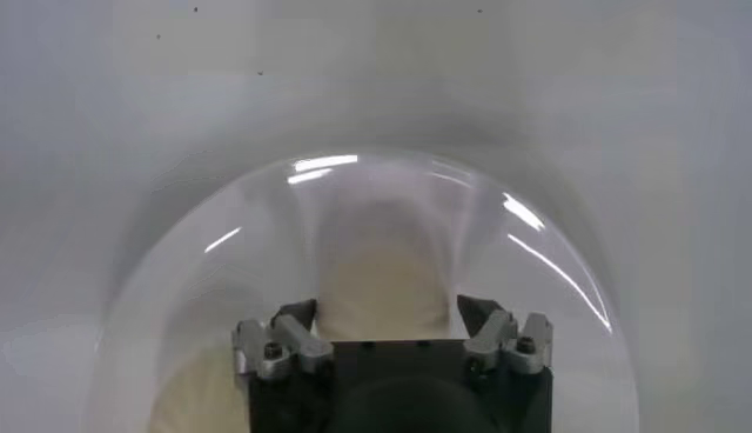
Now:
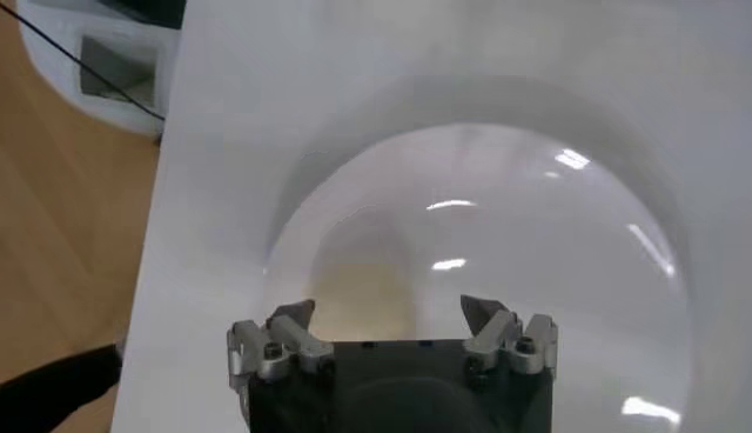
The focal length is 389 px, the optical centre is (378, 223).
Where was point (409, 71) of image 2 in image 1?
[234, 105]
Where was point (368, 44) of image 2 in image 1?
[178, 84]
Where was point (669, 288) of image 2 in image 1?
[591, 286]
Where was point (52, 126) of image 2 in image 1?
out of view
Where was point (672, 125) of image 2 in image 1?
[545, 101]
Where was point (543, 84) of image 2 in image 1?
[392, 86]
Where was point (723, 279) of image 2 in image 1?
[647, 258]
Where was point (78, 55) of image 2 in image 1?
out of view
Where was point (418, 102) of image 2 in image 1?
[253, 139]
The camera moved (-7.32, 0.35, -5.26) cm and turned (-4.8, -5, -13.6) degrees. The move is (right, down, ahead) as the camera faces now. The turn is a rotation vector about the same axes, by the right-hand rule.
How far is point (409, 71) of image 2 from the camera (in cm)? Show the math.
Same point in image 1: (234, 105)
Lens distortion: small
Corrected for the turn = (234, 105) rotated by (4.8, 5, 13.6) degrees = (303, 45)
Disparity in x = 303 - 409 = -106 px
Pixels from centre = 303 - 378 = -75 px
Depth = (focal length * move right - pixels from centre * move ahead) / disparity = (389 * (-7.32) - (-75) * (-5.26)) / (-106) = (-2847.48 - 394.5) / (-106) = -3241.98 / (-106) = 30.6 cm
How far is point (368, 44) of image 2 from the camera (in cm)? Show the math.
Same point in image 1: (178, 84)
Lens distortion: small
Corrected for the turn = (178, 84) rotated by (4.8, 5, 13.6) degrees = (254, 12)
Disparity in x = 254 - 368 = -114 px
Pixels from centre = 254 - 378 = -124 px
Depth = (focal length * move right - pixels from centre * move ahead) / disparity = (389 * (-7.32) - (-124) * (-5.26)) / (-114) = (-2847.48 - 652.24) / (-114) = -3499.72 / (-114) = 30.7 cm
